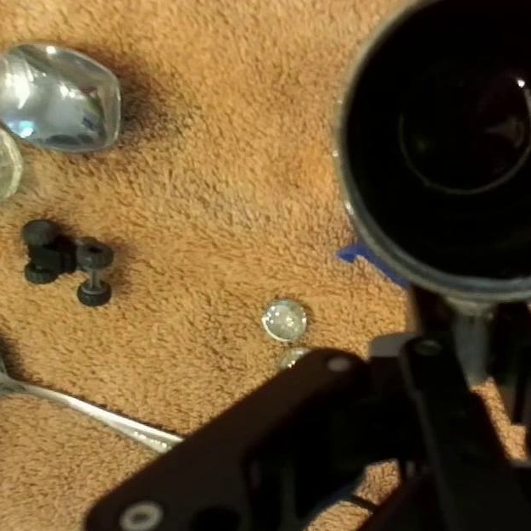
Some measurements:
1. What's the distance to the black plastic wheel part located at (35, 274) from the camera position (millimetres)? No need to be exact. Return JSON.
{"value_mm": 252}
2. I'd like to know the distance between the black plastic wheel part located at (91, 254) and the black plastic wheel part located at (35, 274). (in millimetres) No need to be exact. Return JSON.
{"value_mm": 30}
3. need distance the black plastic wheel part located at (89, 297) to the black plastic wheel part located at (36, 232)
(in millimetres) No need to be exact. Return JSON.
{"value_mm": 32}
